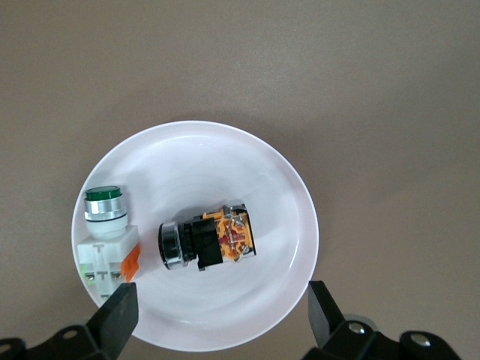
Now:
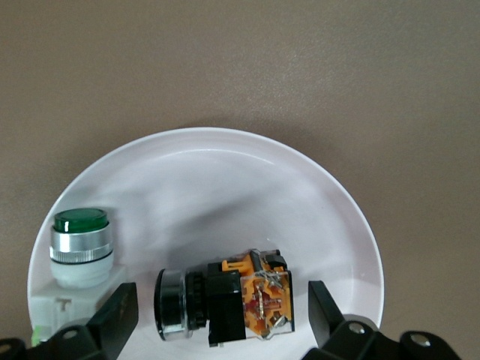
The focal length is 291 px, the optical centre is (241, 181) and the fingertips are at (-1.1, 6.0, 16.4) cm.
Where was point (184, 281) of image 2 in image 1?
[177, 229]
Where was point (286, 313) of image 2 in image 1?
[249, 242]
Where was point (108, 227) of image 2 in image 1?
[122, 196]
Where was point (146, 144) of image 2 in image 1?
[143, 136]
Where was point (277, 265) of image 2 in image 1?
[241, 212]
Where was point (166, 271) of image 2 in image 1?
[164, 224]
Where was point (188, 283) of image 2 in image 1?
[180, 230]
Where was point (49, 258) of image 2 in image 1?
[85, 219]
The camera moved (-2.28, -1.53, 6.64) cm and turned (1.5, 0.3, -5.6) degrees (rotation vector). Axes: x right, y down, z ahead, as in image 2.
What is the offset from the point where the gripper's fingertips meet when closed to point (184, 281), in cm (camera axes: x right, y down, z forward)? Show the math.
Match in image 1: (177, 229)
Lens distortion: small
Without the rotation = (177, 229) rotated by (-1.5, -0.3, 5.6) degrees = (170, 230)
Shift in y = 230 − 281 = -51 px
Pixels from centre = 230 − 181 = 49 px
Depth = (focal length × move down − pixels from centre × move ahead) ÷ shift = (291 × (-1.53) − 49 × 6.64) ÷ (-51) = (-445.23 − 325.36) ÷ (-51) = -770.59 ÷ (-51) = 15.1 cm
Right of the camera = (x − centre x) × depth ÷ focal length = (184 − 241) × 15.1 ÷ 291 = -3.0 cm
Down from the camera = (y − centre y) × depth ÷ focal length = (281 − 181) × 15.1 ÷ 291 = 5.2 cm
From the fingertips = (right, down, depth) − fingertips = (-3.0, 5.2, 15.1) − (-1.1, 6.0, 16.4) = (-1.9, -0.8, -1.3) cm
If I closed now, would that point be between the fingertips? yes
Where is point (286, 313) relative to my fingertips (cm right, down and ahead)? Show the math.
Match in image 1: (249, 242)
Lens distortion: small
Without the rotation = (249, 242) rotated by (-1.5, -0.3, 5.6) degrees = (241, 250)
Shift in y = 250 − 313 = -63 px
Pixels from centre = 250 − 181 = 69 px
Depth = (focal length × move down − pixels from centre × move ahead) ÷ shift = (291 × (-1.53) − 69 × 6.64) ÷ (-63) = (-445.23 − 458.16) ÷ (-63) = -903.39 ÷ (-63) = 14.3 cm
Right of the camera = (x − centre x) × depth ÷ focal length = (286 − 241) × 14.3 ÷ 291 = 2.2 cm
Down from the camera = (y − centre y) × depth ÷ focal length = (313 − 181) × 14.3 ÷ 291 = 6.5 cm
From the fingertips = (right, down, depth) − fingertips = (2.2, 6.5, 14.3) − (-1.1, 6.0, 16.4) = (3.3, 0.5, -2.1) cm
If I closed now, would that point be between the fingertips? maybe
